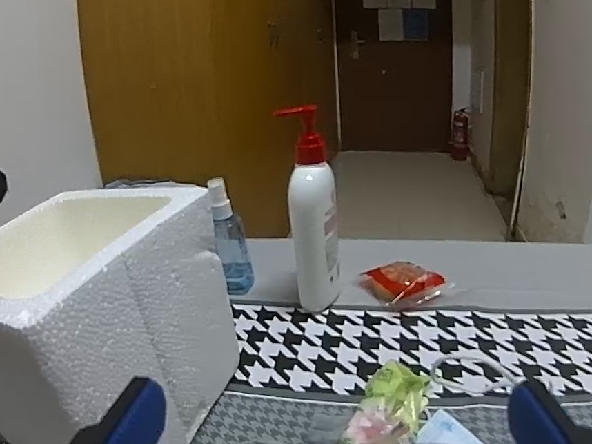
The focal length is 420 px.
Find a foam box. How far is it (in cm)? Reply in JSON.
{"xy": [80, 316], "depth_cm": 17.7}
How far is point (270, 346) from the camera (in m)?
0.385
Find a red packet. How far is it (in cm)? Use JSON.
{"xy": [404, 283], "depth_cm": 42.7}
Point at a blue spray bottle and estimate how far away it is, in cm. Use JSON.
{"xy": [232, 240], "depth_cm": 44.5}
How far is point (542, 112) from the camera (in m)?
1.632
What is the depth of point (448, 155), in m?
3.699
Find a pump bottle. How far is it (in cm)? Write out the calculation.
Pixel: (314, 233)
Endpoints: (288, 211), (337, 205)
Apparent size = √((337 − 288)² + (211 − 205)²) = 49 px
Real size ≈ 4.7 cm
Distance = focal length × real size ÷ apparent size = 420 × 4.7 ÷ 49 = 40.3 cm
